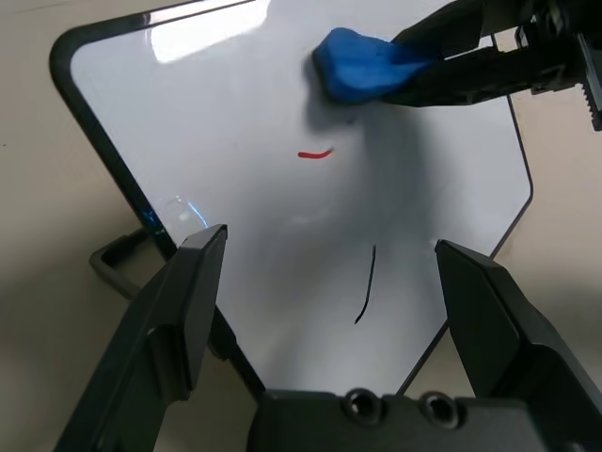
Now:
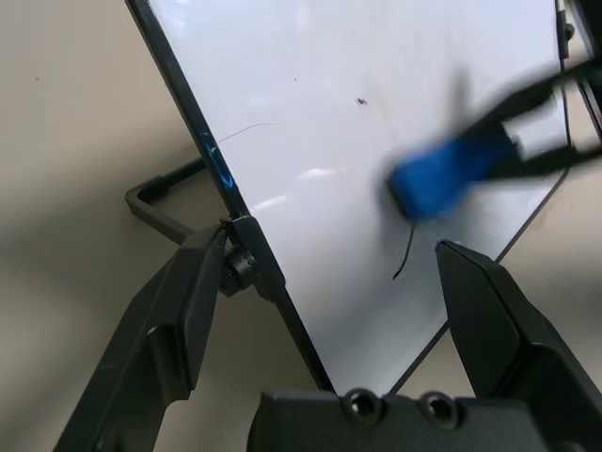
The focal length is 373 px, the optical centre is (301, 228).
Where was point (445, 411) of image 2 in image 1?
on the gripper
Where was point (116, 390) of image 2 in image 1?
on the gripper
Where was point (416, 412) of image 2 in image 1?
on the gripper
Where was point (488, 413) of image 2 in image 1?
on the gripper
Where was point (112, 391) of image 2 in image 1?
on the gripper
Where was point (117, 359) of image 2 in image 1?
on the gripper
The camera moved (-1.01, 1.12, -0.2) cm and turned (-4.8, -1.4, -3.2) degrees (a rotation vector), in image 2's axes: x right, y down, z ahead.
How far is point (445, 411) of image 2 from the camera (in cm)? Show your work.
In image 1: it moves with the camera, so can't triangulate
Estimated depth ≈ 6.0 cm
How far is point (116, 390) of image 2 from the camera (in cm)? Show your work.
In image 1: it moves with the camera, so can't triangulate
Estimated depth ≈ 6.3 cm
